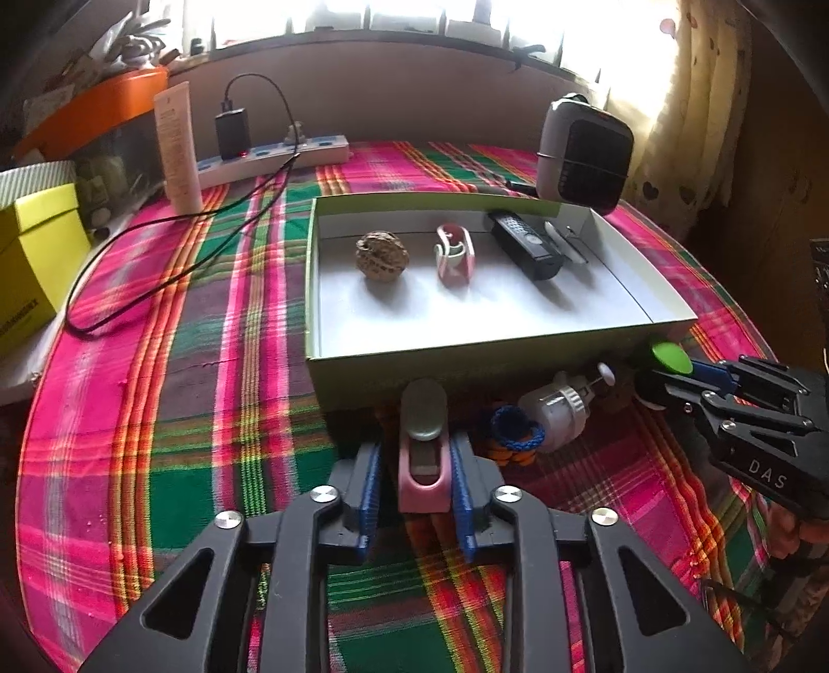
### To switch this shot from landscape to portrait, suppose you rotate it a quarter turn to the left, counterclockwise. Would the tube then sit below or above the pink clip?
Below

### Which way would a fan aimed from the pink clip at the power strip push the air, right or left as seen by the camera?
Left

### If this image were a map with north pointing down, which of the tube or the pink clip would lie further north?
The pink clip

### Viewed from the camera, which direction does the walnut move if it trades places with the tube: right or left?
Left

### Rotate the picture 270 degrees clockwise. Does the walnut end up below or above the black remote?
Below

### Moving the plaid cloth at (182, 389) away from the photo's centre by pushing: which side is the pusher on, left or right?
Right

